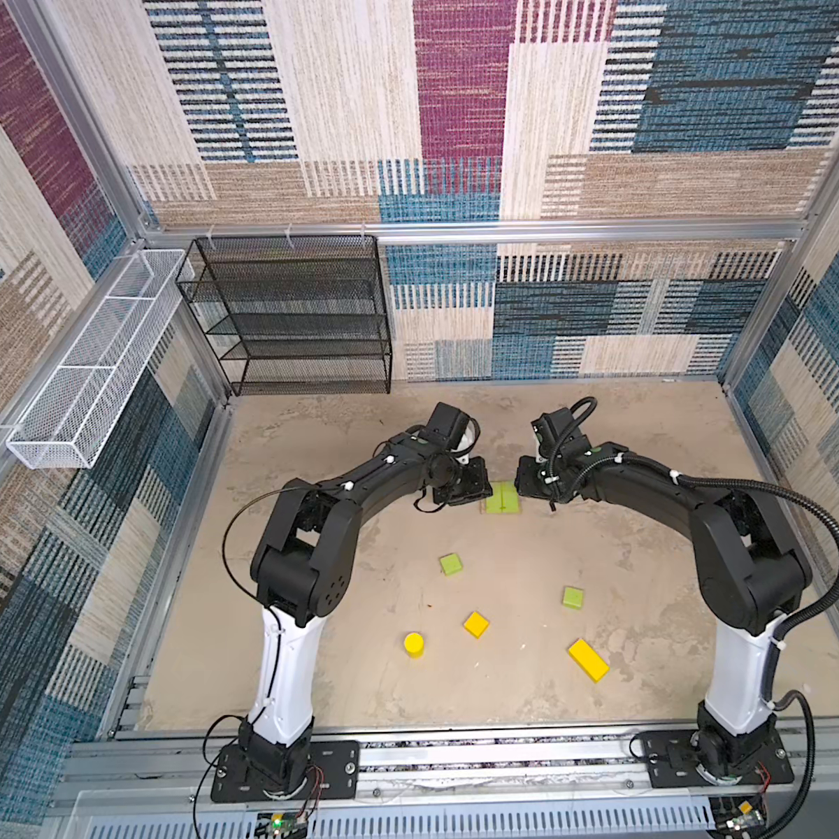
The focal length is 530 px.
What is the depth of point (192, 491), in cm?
111.5
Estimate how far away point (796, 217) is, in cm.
96.2
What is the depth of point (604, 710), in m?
0.798
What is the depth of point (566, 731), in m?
0.801
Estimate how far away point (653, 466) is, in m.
0.659
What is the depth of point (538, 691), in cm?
81.7
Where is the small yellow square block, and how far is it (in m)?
(476, 624), 0.874 m
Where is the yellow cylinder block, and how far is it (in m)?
(415, 645), 0.839 m
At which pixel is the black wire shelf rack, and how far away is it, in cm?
(282, 317), 112.6 cm
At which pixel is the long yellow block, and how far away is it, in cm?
(581, 651), 84.6 cm
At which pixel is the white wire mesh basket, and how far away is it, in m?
(81, 393), 0.753 m
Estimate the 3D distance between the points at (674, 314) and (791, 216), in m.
0.266
